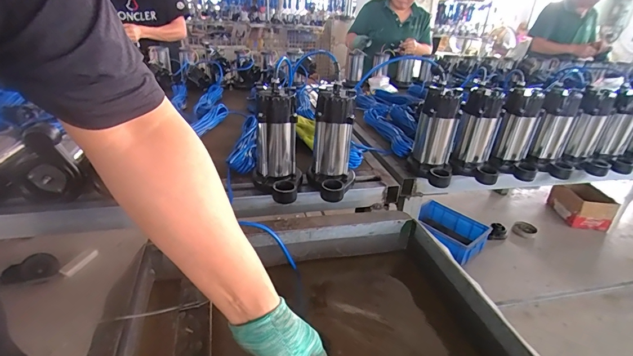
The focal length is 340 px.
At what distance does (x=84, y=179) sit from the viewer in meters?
0.732

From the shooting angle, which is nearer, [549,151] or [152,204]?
[152,204]

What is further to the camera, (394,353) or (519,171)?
(519,171)

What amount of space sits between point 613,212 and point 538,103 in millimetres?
1819

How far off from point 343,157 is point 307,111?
60.9 cm

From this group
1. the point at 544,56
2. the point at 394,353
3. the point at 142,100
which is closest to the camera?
the point at 142,100

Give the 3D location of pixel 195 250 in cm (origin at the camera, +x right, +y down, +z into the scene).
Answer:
(-12.8, 7.6, 35.8)

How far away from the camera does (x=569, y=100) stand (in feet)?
3.167

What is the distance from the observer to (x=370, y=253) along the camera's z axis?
79.5 centimetres

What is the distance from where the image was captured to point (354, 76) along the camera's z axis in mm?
2070

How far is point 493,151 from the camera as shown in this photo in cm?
110.5

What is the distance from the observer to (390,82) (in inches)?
77.43

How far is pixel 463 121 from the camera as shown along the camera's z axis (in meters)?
0.955

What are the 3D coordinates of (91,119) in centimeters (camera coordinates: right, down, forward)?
(-19.9, -5.2, 30.0)

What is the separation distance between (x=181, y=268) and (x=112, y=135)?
0.514 feet

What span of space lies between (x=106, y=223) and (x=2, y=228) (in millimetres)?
188

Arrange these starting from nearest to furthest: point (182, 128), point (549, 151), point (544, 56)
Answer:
point (182, 128), point (549, 151), point (544, 56)

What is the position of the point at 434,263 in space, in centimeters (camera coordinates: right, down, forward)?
(24.1, 17.5, 69.3)

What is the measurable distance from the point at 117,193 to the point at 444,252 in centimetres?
58.1

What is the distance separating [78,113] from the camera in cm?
29.1

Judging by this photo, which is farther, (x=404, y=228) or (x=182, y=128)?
(x=404, y=228)

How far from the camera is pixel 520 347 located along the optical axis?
497 mm

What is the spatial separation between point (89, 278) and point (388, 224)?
1.572 m
